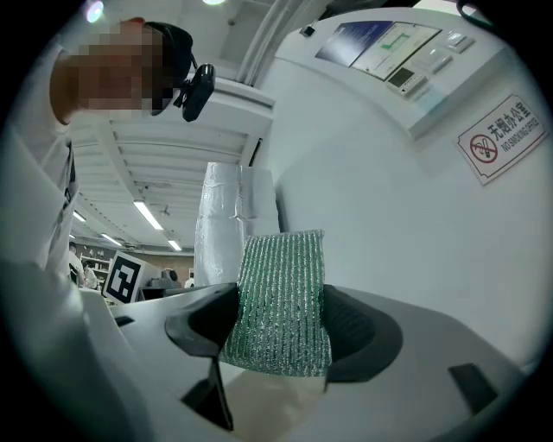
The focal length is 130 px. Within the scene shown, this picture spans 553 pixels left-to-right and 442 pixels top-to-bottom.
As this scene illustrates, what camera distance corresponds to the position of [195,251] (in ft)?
1.387

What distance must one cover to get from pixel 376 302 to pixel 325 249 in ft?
1.343

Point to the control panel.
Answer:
(390, 43)

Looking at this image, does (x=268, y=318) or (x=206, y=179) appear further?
(x=206, y=179)

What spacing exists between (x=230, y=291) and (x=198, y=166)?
2052 millimetres

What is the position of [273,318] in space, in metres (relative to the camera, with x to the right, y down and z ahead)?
(-0.003, 0.067, 0.077)

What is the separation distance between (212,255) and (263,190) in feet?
1.298

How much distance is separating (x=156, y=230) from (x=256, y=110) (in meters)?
3.577

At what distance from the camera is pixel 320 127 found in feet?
1.632

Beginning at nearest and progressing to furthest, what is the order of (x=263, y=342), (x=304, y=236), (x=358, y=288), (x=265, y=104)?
(x=263, y=342), (x=304, y=236), (x=358, y=288), (x=265, y=104)

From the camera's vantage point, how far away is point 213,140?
1332 millimetres

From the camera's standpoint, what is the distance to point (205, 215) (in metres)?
0.488

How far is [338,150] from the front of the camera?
1.367ft

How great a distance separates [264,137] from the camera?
1.193m

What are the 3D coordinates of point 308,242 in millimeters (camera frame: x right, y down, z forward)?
(26, 18, 109)

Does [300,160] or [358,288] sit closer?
[358,288]

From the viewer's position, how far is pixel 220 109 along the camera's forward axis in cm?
85.9

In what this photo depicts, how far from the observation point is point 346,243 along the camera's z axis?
36.7 centimetres

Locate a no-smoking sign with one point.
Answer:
[502, 139]
